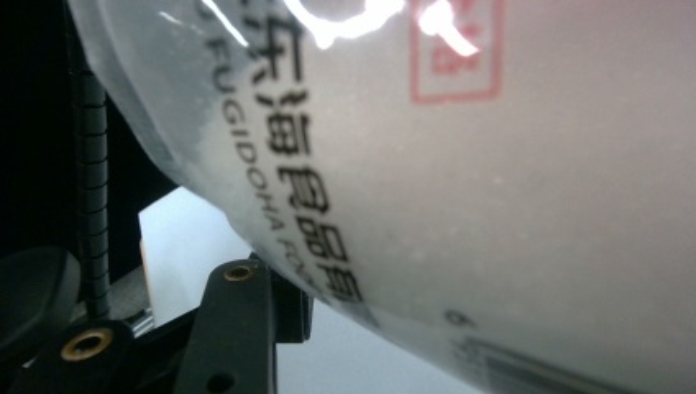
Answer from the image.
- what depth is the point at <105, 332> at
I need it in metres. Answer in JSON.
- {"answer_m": 0.069}
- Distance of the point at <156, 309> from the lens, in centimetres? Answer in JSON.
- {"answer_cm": 27.5}
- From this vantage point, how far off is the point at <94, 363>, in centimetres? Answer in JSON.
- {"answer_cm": 6.2}
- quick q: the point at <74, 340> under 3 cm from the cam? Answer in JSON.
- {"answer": false}
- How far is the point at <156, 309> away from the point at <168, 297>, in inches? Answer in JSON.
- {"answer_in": 0.5}
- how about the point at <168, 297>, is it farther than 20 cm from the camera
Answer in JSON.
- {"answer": true}
